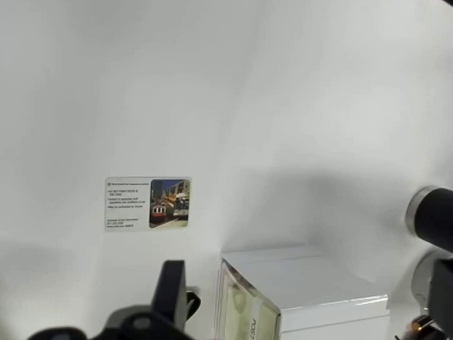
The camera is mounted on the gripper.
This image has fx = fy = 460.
What distance is there between the card located at [149, 203] and the white note dispenser located at [313, 299]? Report lengths in centimeters. Just the number. Answer: 17.9
width of the card? Report lengths in centimeters. Just the number. Answer: 5.1
Please, the length of the card? Report lengths in centimeters. Just the number. Answer: 8.3
What is the depth value of the card? Report lengths in centimeters. Just the number. Answer: 44.6
